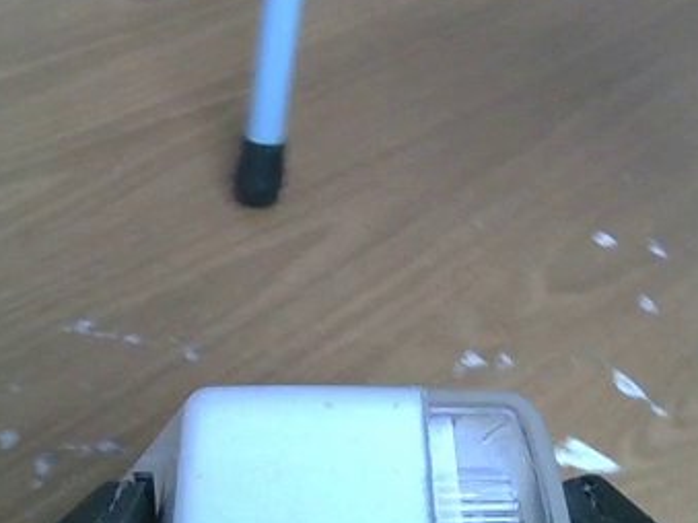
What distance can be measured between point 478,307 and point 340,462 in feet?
0.745

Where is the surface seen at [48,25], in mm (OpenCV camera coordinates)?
(-129, -101, 344)

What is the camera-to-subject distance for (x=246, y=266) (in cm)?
30.5

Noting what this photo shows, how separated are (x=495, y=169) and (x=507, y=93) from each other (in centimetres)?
4.2

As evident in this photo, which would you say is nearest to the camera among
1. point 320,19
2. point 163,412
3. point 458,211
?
point 163,412

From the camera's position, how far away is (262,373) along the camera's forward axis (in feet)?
0.941

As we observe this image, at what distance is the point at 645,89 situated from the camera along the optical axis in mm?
368

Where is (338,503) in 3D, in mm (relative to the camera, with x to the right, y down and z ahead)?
(-1, 25, 85)

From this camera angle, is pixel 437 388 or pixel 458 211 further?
pixel 458 211

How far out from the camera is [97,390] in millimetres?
277

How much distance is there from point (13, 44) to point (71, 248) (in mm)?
102

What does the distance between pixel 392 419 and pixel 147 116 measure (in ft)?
0.872

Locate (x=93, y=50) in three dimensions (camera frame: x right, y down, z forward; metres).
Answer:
(-0.108, -0.090, 0.340)

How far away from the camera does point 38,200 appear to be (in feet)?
1.004

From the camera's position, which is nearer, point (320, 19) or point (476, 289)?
point (476, 289)

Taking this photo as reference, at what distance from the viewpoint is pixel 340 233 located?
1.036 feet

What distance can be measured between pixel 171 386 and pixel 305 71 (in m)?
0.149

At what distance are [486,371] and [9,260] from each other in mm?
179

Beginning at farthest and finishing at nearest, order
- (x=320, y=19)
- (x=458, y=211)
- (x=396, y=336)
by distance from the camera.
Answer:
(x=320, y=19) > (x=458, y=211) > (x=396, y=336)

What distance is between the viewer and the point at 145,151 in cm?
32.2

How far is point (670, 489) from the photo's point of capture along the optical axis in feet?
0.938

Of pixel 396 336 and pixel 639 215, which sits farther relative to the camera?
pixel 639 215

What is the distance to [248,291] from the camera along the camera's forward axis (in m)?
0.300
